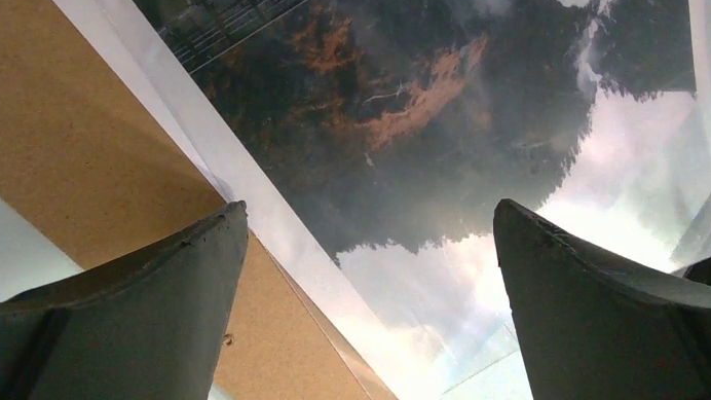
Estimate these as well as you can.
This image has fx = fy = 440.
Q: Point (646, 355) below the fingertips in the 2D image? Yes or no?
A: yes
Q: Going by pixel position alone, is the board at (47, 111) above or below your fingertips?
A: above
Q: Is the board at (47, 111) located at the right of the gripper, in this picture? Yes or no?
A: no
